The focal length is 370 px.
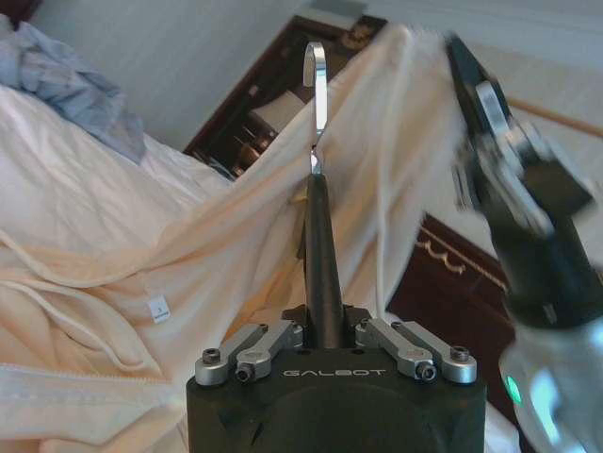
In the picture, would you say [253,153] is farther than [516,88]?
Yes

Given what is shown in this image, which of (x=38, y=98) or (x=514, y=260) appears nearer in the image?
(x=514, y=260)

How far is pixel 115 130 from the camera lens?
3.171 ft

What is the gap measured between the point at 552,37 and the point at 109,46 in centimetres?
308.2

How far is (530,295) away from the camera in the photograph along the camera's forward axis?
255mm

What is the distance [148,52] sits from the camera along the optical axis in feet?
10.182

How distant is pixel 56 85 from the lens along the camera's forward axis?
2.681 ft

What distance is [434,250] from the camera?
1.912 m

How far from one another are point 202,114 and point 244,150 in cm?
120.7

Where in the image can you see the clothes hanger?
[320,256]

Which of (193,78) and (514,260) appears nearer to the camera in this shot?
(514,260)

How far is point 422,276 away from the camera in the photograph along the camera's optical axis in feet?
6.229

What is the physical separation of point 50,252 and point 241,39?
356.8 centimetres

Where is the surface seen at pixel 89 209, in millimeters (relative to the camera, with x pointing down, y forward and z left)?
(-32, 553, 322)

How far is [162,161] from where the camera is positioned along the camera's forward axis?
132.4 centimetres

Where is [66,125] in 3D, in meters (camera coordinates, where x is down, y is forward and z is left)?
(-0.235, 0.815, 0.525)

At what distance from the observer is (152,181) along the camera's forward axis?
3.154ft

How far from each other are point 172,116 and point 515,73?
281.7 centimetres
